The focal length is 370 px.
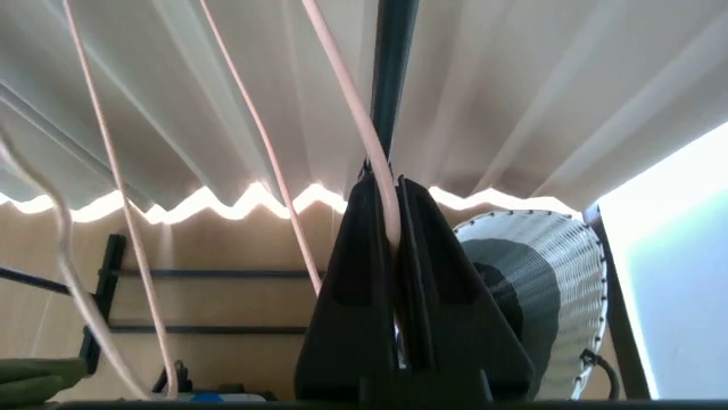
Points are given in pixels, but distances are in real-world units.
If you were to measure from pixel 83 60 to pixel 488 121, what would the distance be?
77.5cm

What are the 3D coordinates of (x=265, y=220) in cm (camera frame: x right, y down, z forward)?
(-30.1, 3.8, 113.8)

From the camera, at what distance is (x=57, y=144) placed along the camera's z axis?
2.482 feet

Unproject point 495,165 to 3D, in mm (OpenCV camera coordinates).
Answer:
(361, -116, 1018)

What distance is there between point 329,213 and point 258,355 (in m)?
0.452

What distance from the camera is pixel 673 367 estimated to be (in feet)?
2.832

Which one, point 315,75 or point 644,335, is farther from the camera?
point 644,335

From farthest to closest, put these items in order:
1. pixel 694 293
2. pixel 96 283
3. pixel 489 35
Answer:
pixel 96 283
pixel 694 293
pixel 489 35

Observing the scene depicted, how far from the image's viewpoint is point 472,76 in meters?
0.715

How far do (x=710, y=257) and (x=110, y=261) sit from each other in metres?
1.489

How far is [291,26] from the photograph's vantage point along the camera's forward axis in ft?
1.843

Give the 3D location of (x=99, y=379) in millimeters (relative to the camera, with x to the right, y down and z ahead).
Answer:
(-700, 454, 968)

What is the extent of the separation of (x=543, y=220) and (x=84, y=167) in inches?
40.63

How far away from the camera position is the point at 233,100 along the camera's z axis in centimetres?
71.3

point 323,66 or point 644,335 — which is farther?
point 644,335

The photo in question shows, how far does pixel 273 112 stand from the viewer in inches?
30.08

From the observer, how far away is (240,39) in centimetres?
57.2

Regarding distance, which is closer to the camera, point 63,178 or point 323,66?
point 323,66

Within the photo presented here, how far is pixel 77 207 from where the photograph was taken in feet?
3.359

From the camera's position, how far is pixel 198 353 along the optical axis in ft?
3.292

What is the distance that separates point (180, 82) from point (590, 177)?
3.382ft

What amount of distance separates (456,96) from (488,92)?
6.6 centimetres

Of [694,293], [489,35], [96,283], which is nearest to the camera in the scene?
[489,35]
